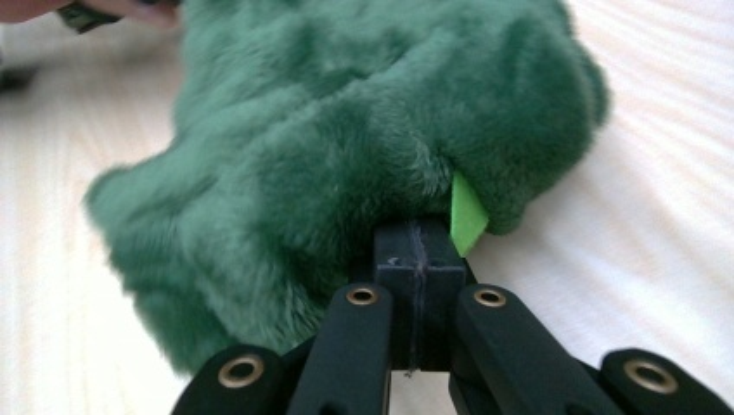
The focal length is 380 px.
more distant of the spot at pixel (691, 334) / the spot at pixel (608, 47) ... the spot at pixel (608, 47)
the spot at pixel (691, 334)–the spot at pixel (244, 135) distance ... 14 cm
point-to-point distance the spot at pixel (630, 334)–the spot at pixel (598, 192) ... 5 cm
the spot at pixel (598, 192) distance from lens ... 14 cm
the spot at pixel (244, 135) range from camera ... 9 cm
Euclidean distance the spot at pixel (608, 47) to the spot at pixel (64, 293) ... 27 cm
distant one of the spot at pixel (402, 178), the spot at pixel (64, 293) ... the spot at pixel (64, 293)
